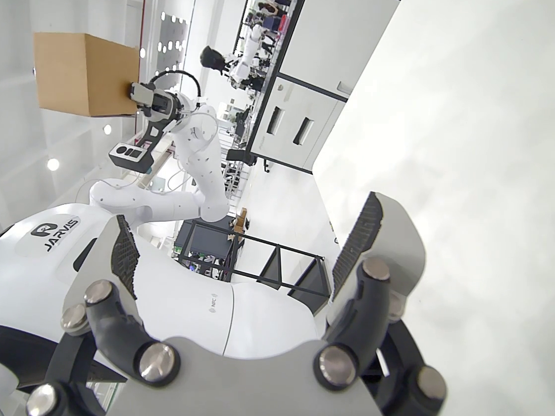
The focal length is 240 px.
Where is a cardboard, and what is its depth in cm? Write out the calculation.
Location: (84, 75)
Opposite edges: (84, 115), (86, 33)
Span in the image = √((86 - 84)² + (115 - 33)²) = 82 px
Real span ≈ 8.1 cm
Distance from the camera = focal length · real span / span in the image = 240 · 8.1 / 82 = 23.7 cm
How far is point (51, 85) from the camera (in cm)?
24.8
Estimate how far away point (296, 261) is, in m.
2.490
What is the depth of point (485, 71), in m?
0.299
